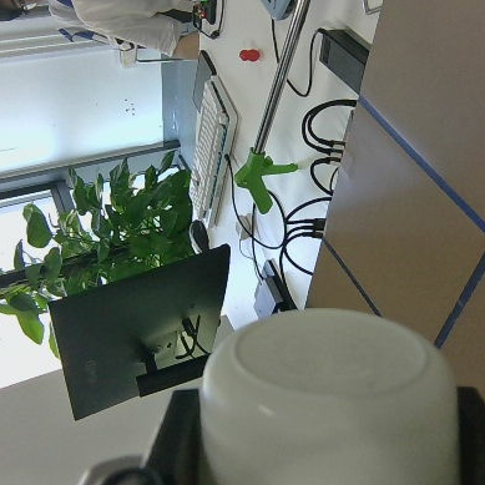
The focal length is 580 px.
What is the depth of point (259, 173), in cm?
98.3
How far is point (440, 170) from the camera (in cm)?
57.9
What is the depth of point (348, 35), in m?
0.784
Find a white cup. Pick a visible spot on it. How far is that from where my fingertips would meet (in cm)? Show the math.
Where the fingertips would meet: at (321, 415), depth ≈ 16.0 cm
White cup: at (328, 403), depth ≈ 11.1 cm
Ahead = object depth - fingertip depth = 11.1 - 16.0 = -4.9 cm
Right of the fingertips ≈ -0.2 cm
Down from the fingertips ≈ -2.0 cm
Total distance = sqrt(ahead^2 + right^2 + down^2) = sqrt((-4.9)^2 + (-0.2)^2 + (-2.0)^2) = 5.3 cm
